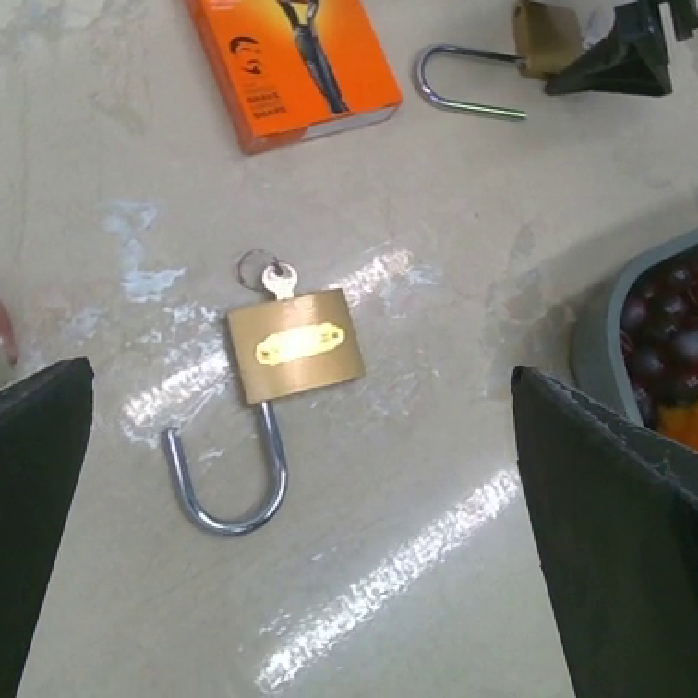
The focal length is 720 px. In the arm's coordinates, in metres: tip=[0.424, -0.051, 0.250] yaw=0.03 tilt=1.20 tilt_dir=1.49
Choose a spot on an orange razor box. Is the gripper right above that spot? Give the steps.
Orange razor box: at (300, 65)
Going straight down, the gripper lands at: (191, 458)
Error right in the image ≈ 0.046 m
Error up in the image ≈ 0.220 m
Image right, in the arm's axes = (cos(yaw), sin(yaw)) = (cos(0.03), sin(0.03)) = (1.000, 0.030)
Image up, in the arm's axes = (-sin(yaw), cos(yaw)) = (-0.030, 1.000)
Move = error right * image right + error up * image up = 0.046 * (1.000, 0.030) + 0.220 * (-0.030, 1.000) = (0.039, 0.221) m
Goal = tip + move = (0.424, -0.051) + (0.039, 0.221) = (0.463, 0.170) m
Length of the move = sqrt(0.039^2 + 0.221^2) = 0.224 m
Lined up (within 0.02 m)? 0.224 >= 0.02, so no
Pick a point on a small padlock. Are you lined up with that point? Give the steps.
Small padlock: at (296, 346)
Going straight down, the gripper lands at: (191, 458)
Error right in the image ≈ 0.050 m
Error up in the image ≈ 0.057 m
Image right, in the arm's axes = (cos(yaw), sin(yaw)) = (cos(0.03), sin(0.03)) = (1.000, 0.030)
Image up, in the arm's axes = (-sin(yaw), cos(yaw)) = (-0.030, 1.000)
Move = error right * image right + error up * image up = 0.050 * (1.000, 0.030) + 0.057 * (-0.030, 1.000) = (0.048, 0.059) m
Goal = tip + move = (0.424, -0.051) + (0.048, 0.059) = (0.472, 0.008) m
Length of the move = sqrt(0.048^2 + 0.059^2) = 0.076 m
Lined up (within 0.02 m)? 0.076 >= 0.02, so no
